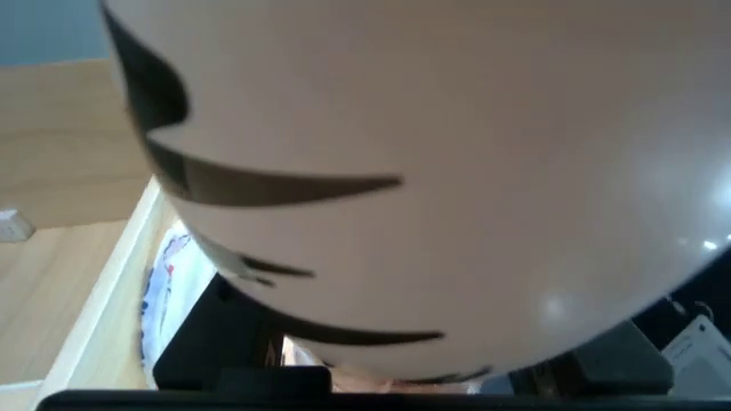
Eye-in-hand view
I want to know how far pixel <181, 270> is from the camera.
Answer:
14.2 inches.
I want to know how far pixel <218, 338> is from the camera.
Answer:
2.8 inches.
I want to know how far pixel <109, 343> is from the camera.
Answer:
11.3 inches.
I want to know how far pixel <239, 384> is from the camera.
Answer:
2.4 inches.
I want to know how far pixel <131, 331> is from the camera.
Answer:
12.4 inches.
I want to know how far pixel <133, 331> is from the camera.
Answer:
12.5 inches.
